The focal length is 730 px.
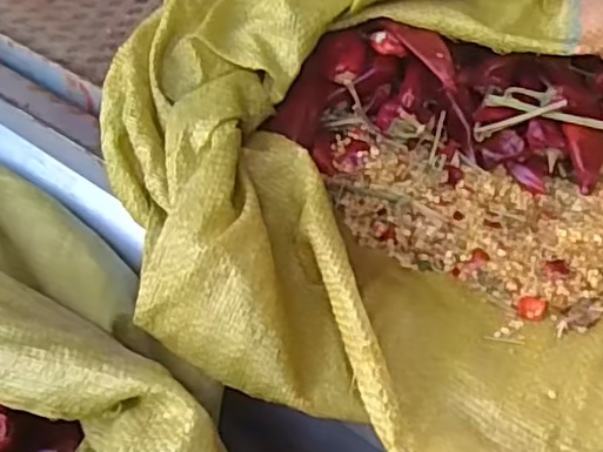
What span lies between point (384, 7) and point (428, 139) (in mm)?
88

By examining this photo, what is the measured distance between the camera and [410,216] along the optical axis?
1.428 feet

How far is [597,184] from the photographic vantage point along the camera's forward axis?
0.478 metres

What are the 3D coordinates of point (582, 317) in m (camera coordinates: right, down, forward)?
(0.145, 0.047, 0.379)

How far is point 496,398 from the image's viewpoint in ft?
1.141

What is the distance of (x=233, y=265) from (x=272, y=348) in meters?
0.045

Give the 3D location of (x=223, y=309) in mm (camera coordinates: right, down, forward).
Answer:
(-38, 41, 364)

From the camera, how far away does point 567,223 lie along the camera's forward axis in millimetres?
444

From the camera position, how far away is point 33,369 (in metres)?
0.369

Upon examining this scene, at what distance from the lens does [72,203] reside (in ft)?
1.988

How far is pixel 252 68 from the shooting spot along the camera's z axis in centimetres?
43.9

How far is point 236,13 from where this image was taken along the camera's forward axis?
457 millimetres

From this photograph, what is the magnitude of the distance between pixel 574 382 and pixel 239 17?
0.287 meters

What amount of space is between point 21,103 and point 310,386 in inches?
13.91

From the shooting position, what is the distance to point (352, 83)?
47.0 cm

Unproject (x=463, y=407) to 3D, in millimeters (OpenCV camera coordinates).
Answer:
(77, 87, 350)

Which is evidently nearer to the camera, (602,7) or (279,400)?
(279,400)

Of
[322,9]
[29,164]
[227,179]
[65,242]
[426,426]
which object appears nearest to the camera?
[426,426]

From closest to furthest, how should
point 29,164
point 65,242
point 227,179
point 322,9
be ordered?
point 227,179
point 322,9
point 65,242
point 29,164

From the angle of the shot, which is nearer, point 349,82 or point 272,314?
point 272,314

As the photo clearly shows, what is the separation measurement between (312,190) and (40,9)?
0.446 metres

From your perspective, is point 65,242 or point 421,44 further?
point 65,242

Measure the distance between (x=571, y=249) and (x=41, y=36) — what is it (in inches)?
19.54
